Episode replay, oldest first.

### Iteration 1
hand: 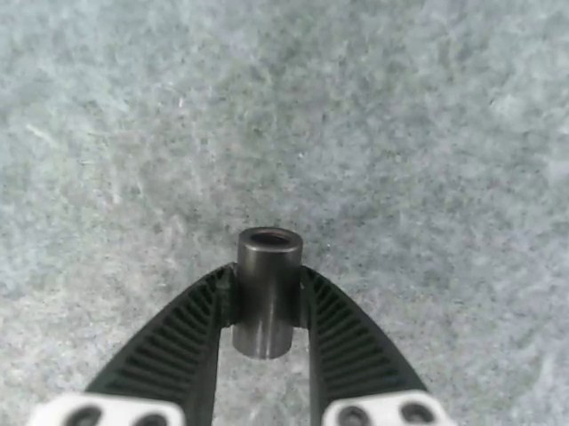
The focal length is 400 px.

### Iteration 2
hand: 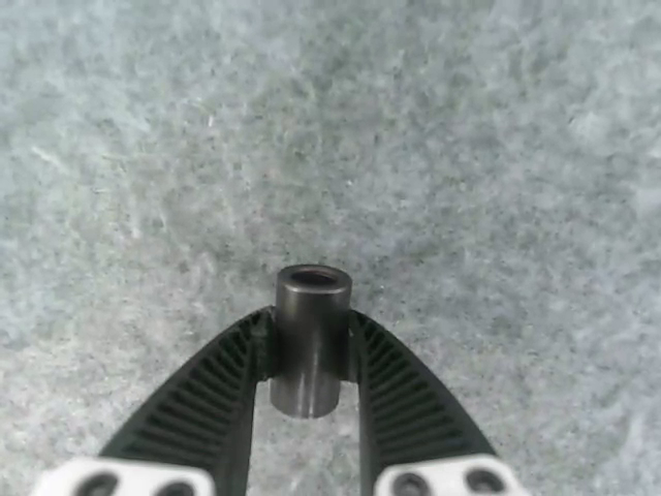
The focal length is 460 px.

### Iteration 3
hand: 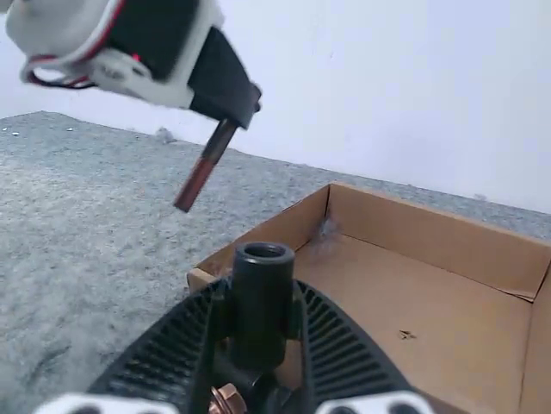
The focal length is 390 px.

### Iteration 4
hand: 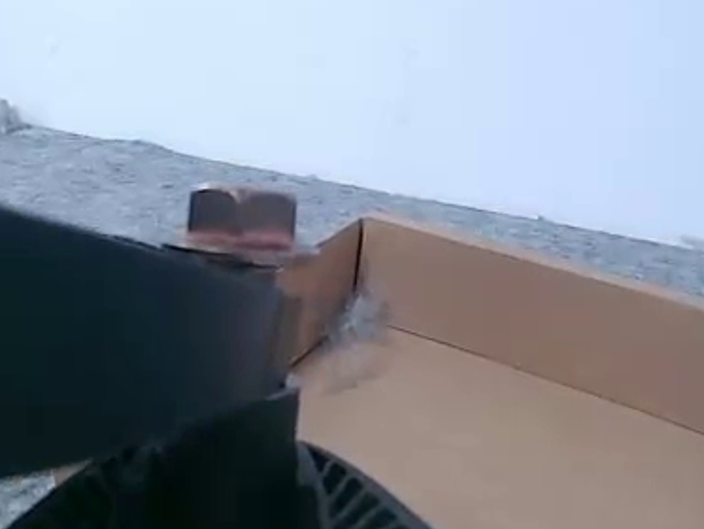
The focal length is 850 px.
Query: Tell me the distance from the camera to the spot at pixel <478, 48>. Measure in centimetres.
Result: 43.0
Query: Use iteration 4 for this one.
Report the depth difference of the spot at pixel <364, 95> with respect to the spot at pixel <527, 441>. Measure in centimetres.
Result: 19.4
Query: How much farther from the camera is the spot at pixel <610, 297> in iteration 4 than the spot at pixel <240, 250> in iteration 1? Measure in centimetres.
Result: 16.8
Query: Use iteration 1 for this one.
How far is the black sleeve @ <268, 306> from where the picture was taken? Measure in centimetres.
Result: 11.3
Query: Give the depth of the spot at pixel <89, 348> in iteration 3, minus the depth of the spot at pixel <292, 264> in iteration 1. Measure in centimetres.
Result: 8.5
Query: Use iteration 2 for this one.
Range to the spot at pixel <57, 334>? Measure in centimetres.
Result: 14.1
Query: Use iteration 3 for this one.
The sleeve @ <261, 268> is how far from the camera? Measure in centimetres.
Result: 10.7
